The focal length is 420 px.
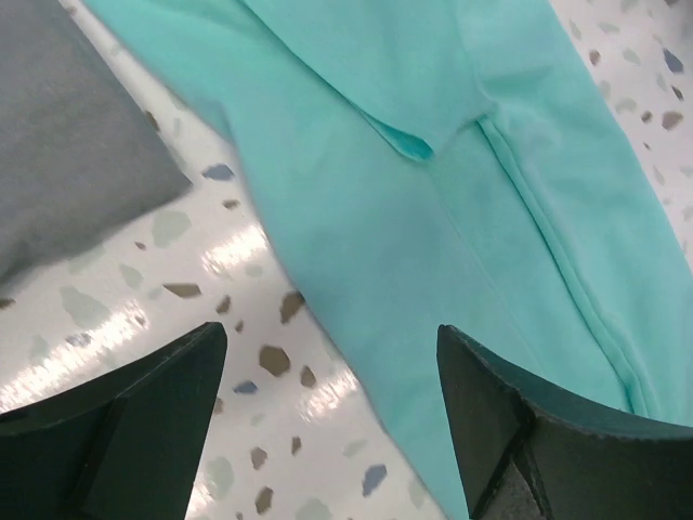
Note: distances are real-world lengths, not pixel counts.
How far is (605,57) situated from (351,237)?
0.755ft

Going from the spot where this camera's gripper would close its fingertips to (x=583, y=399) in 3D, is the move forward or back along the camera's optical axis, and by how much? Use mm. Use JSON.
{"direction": "back", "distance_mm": 64}

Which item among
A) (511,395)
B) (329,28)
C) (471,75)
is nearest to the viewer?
(511,395)

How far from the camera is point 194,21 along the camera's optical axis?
0.718 feet

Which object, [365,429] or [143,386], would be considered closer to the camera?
[143,386]

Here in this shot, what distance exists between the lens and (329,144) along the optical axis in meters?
0.24

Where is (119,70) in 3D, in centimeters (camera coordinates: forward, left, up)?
(21.6, 12.1, 10.0)

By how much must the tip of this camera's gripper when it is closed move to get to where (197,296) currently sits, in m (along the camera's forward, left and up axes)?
(0.073, 0.074, 0.007)

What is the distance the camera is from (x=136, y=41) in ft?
0.70

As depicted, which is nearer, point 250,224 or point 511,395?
point 511,395

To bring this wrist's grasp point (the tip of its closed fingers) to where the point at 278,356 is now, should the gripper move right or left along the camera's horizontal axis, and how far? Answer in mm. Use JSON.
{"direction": "left", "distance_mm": 32}

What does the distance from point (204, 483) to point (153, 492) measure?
14.2 centimetres

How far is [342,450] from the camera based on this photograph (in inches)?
9.24

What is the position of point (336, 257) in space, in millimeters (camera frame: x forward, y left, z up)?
(231, 9, 3)

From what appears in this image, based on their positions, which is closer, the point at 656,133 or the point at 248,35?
the point at 248,35

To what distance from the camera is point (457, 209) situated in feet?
0.83

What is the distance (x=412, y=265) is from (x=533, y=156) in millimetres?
109

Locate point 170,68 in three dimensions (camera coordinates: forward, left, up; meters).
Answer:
(0.217, 0.095, 0.101)

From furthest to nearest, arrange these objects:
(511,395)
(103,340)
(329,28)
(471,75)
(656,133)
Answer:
(656,133)
(471,75)
(329,28)
(103,340)
(511,395)

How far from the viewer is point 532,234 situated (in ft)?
0.86

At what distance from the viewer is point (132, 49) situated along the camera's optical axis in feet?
0.71

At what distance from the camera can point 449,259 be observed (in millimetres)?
247

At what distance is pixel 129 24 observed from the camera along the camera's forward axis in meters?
0.21

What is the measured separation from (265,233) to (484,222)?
5.14 inches

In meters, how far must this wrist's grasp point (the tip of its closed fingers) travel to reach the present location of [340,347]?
0.09

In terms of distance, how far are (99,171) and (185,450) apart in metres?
0.14

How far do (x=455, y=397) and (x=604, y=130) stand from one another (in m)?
0.24
